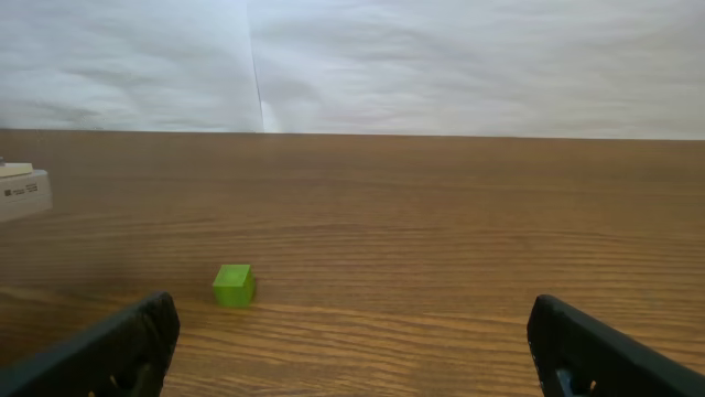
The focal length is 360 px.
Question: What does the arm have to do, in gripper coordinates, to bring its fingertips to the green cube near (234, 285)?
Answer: left by 10.2cm, then down by 13.3cm, then forward by 16.0cm

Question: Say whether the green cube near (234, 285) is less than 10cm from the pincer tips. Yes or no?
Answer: no

